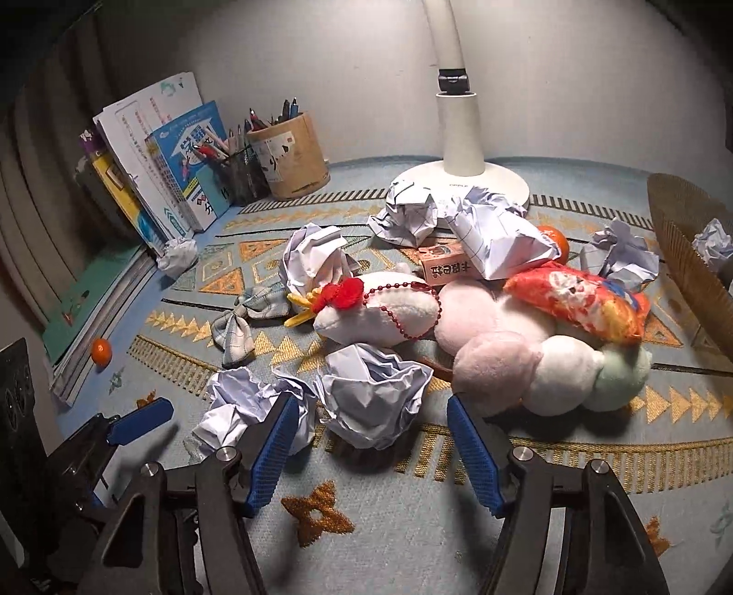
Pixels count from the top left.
The spot at x=456, y=332 and the spot at x=314, y=134: which of them is farther from the lens?
The spot at x=314, y=134
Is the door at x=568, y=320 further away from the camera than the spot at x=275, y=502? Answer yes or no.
I can't tell, because I don't see any door.
From where this photo was taken, how far away is the white plush toy at x=380, y=316?
12.5 centimeters
What distance separates the spot at x=342, y=423 from the camera?
11.7 centimeters
depth of the crumpled paper ball at x=374, y=402
11.1 centimeters
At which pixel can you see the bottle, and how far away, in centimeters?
I'd need a view that shows the bottle, and this one doesn't.
As seen in the photo, which lies farther from the camera: the lamp or the spot at x=489, y=527?
The lamp
